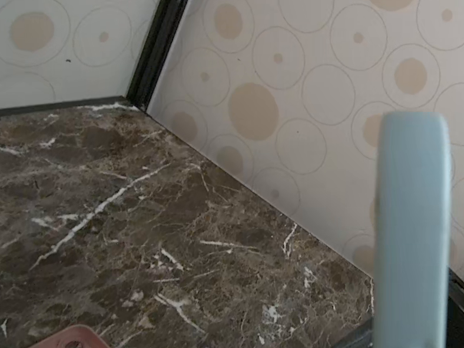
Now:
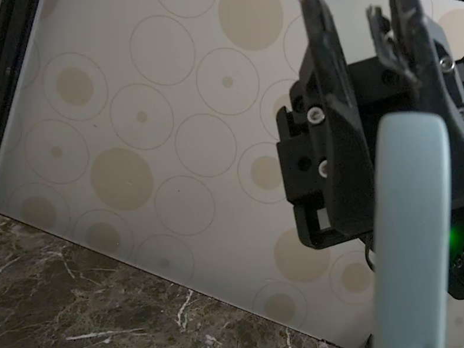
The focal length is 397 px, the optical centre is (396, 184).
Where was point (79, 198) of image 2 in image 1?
[216, 121]
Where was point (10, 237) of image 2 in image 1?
[164, 145]
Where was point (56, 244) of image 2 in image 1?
[196, 158]
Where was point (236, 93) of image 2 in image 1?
[364, 49]
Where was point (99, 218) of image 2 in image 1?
[229, 142]
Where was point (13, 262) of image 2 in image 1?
[166, 166]
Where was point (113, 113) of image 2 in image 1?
[255, 51]
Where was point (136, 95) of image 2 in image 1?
[277, 37]
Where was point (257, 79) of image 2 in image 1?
[386, 39]
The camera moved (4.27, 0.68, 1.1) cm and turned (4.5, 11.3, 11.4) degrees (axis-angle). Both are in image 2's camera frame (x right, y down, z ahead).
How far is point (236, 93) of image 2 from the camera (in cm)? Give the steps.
Match in image 1: (364, 49)
Lens distortion: small, but non-square pixels can throw off triangulation
Estimated depth ≈ 68.0 cm
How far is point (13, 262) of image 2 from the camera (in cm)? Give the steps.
Match in image 1: (166, 166)
Lens distortion: small, but non-square pixels can throw off triangulation
Estimated depth ≈ 54.4 cm
